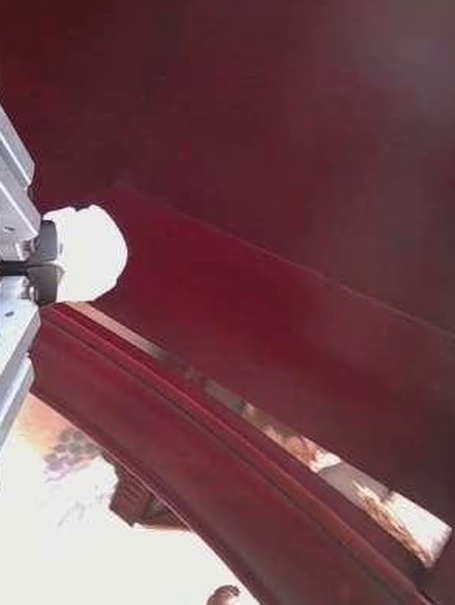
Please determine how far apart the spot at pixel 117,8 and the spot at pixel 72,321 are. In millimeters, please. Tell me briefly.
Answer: I'd say 505 mm.
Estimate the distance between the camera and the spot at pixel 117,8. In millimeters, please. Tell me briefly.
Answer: Estimated at 759 mm.
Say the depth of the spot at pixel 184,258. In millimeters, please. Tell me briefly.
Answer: Somewhere near 837 mm.
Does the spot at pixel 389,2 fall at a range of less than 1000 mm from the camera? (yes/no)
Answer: Yes
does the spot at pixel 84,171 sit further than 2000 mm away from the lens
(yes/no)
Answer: No
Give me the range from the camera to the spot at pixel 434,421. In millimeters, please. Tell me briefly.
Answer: Close to 698 mm.
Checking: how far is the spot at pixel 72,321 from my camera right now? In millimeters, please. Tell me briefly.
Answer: The depth is 458 mm.
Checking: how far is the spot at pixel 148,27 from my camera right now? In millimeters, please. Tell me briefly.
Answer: 816 mm or so.
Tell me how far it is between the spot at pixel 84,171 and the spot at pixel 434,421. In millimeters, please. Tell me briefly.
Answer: Straight line: 556 mm.
